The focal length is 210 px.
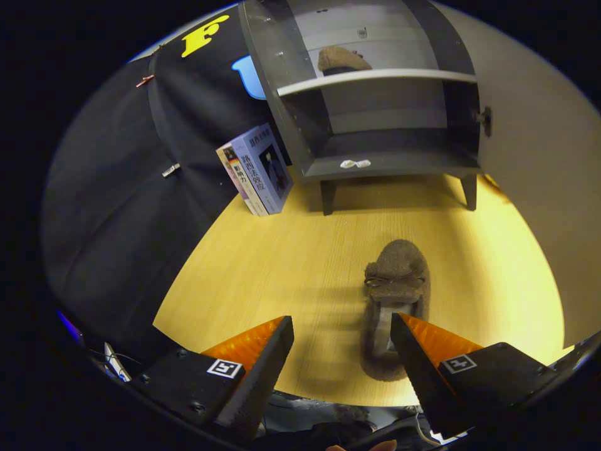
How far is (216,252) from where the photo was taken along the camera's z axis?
495mm

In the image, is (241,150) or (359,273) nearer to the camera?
(359,273)

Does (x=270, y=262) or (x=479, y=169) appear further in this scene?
(x=270, y=262)

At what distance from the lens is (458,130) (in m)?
0.305

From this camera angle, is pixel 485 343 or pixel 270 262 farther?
pixel 270 262

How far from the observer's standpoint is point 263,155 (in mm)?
455

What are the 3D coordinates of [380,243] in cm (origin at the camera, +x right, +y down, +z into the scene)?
(14.1, 3.7, 34.3)

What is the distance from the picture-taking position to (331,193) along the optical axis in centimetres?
44.4

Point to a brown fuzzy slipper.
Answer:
[396, 295]

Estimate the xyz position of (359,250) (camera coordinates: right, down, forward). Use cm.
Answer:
(10.3, 5.1, 34.8)

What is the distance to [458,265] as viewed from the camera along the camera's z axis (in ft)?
0.813

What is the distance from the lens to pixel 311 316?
282mm

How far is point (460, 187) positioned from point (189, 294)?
711 millimetres

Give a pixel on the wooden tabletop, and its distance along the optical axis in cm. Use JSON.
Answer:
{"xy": [261, 263], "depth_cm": 40.9}

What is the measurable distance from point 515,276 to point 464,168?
227 millimetres

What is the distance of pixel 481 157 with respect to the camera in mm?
214

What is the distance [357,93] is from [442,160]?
33.6cm

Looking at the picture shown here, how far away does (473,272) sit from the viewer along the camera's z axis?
0.226 m

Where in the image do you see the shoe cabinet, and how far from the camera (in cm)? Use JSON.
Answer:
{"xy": [374, 162], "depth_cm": 32.9}

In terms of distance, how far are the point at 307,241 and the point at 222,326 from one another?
0.255 meters
